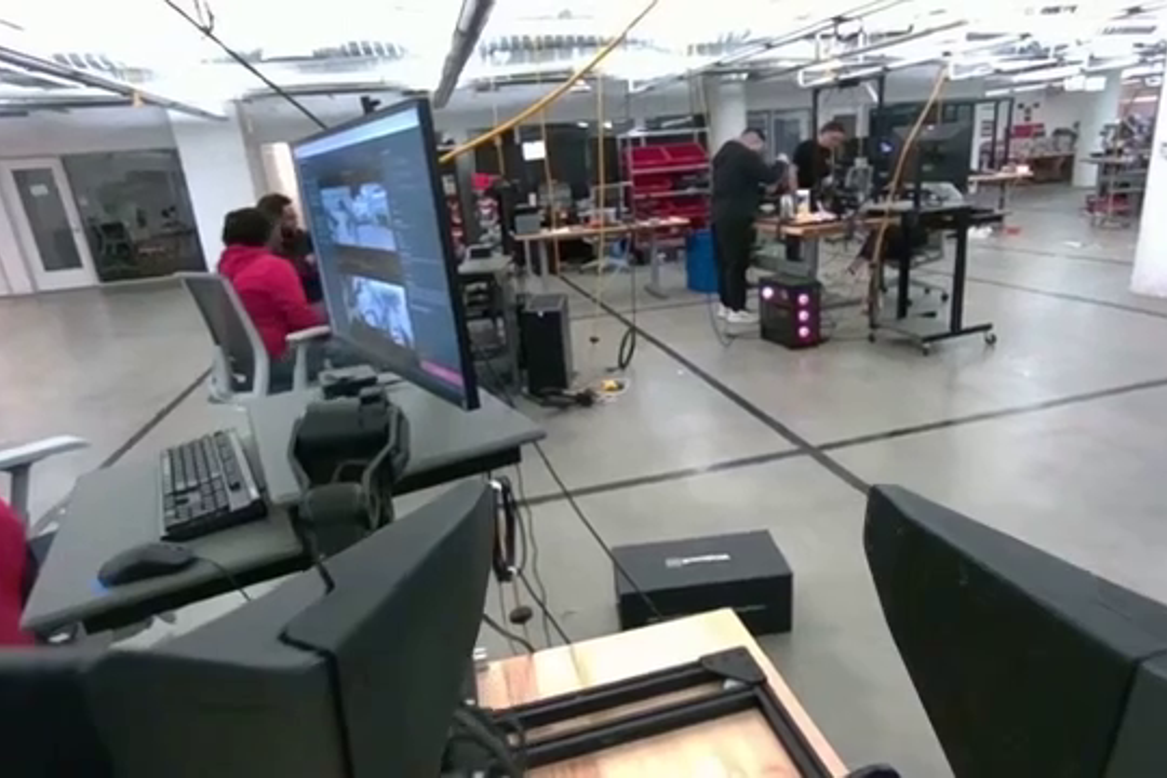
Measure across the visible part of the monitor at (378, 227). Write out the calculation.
Actual size ≈ 41.5 cm
Endpoints: (359, 120), (407, 379)
Size in the image = sqrt((407 - 359)^2 + (379 - 120)^2) = 263 px
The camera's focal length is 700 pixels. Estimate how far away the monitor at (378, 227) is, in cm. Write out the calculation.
Depth = focal length * actual size / size in the image = 700 * 41.5 / 263 = 110.5 cm
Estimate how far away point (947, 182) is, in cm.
458.8
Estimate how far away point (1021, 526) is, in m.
2.764
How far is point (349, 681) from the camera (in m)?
0.062
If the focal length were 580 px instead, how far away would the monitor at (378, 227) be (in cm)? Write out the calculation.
Depth = focal length * actual size / size in the image = 580 * 41.5 / 263 = 91.5 cm
